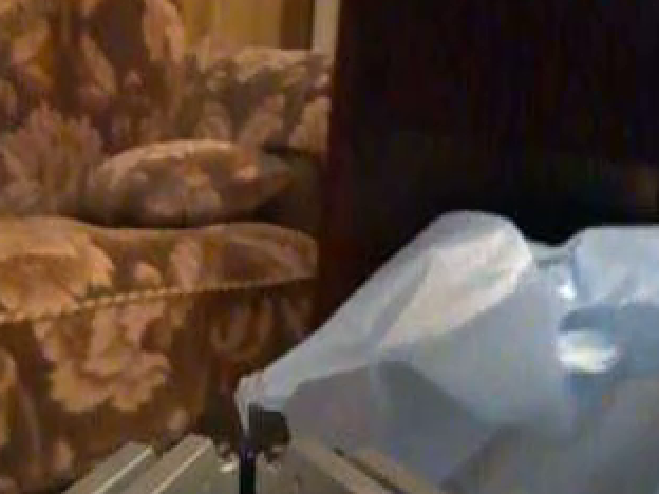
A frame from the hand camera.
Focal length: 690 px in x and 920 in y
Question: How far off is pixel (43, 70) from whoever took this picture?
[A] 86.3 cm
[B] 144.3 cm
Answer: B

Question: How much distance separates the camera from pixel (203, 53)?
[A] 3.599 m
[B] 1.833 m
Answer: B

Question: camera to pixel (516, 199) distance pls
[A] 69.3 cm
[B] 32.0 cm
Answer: A

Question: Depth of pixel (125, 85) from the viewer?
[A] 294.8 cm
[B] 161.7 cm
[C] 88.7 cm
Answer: B

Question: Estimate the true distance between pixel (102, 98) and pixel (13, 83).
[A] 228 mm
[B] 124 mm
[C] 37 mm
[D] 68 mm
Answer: A

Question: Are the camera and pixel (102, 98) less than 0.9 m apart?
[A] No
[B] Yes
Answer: A

